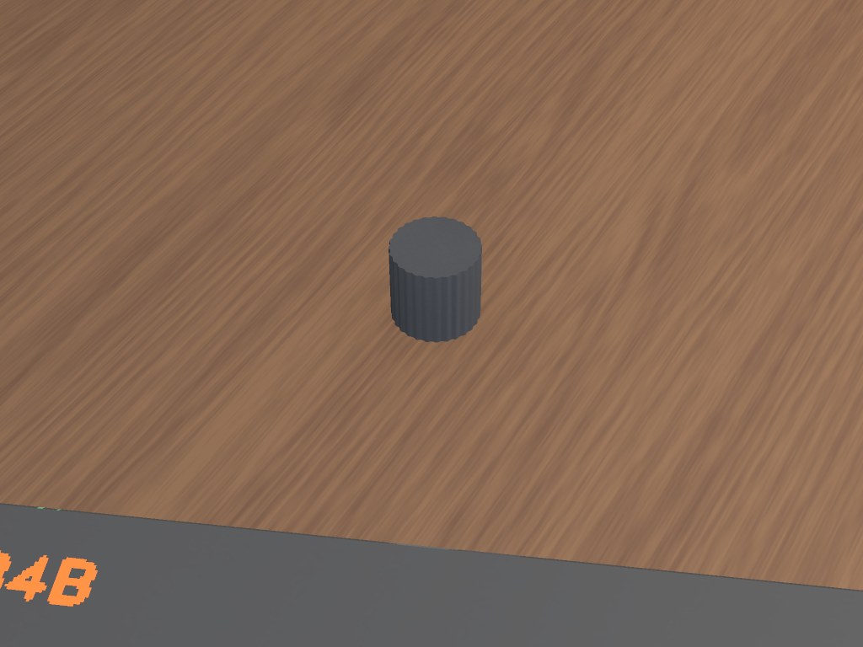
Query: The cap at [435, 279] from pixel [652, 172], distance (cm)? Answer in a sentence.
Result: Pixel [652, 172] lies at a distance from the cap at [435, 279] of about 10.8 centimetres.
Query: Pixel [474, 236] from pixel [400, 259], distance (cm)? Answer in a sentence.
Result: Pixel [400, 259] lies at a distance from pixel [474, 236] of about 2.3 centimetres.
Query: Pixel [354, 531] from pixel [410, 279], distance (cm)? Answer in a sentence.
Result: Pixel [410, 279] lies at a distance from pixel [354, 531] of about 7.5 centimetres.
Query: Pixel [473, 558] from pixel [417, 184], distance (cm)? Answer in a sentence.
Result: Pixel [417, 184] lies at a distance from pixel [473, 558] of about 31.4 centimetres.
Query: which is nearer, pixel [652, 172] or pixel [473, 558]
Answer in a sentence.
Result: In the comparison between pixel [652, 172] and pixel [473, 558], the closer to the camera is pixel [473, 558].
